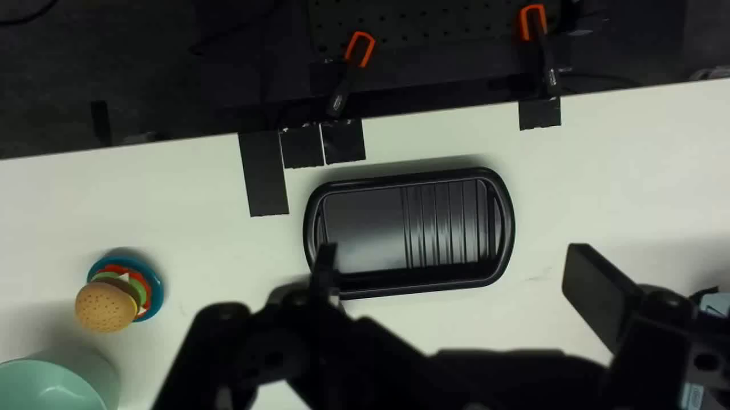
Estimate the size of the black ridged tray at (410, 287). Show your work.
Physical size ≈ 26.3 cm
Edges: (303, 244), (515, 223)
Size in the image = √((515 − 303)² + (244 − 223)²) = 213 px
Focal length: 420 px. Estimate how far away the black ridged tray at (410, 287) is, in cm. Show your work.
Distance = focal length × physical size / size in the image = 420 × 26.3 / 213 = 51.9 cm
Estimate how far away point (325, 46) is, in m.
0.527
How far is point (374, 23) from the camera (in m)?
0.515
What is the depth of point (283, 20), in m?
0.538
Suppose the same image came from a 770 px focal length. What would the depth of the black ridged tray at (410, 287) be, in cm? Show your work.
Distance = focal length × physical size / size in the image = 770 × 26.3 / 213 = 95.1 cm
